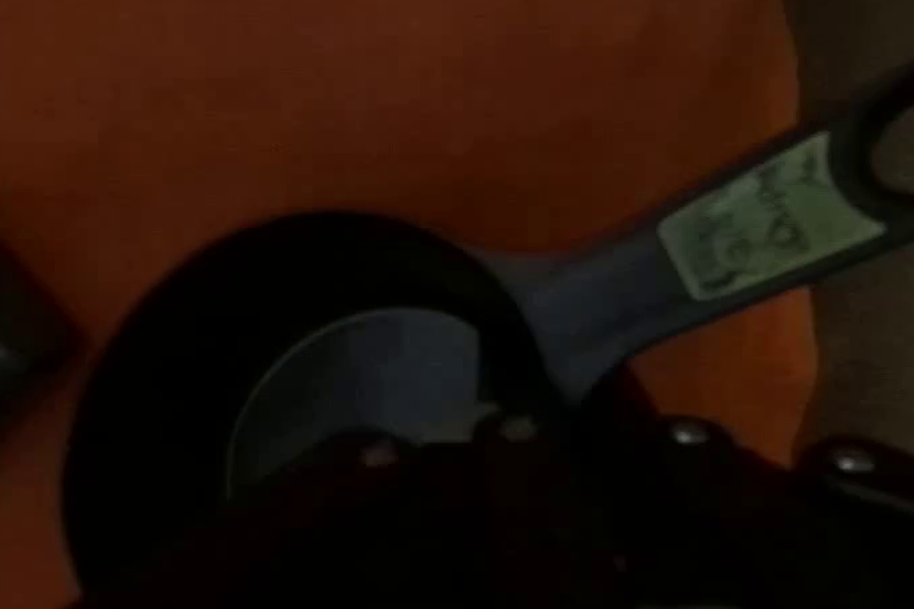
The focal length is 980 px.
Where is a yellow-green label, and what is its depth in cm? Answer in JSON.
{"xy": [769, 223], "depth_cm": 14.4}
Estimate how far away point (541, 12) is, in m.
0.226
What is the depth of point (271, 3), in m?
0.213
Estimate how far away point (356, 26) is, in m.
0.216
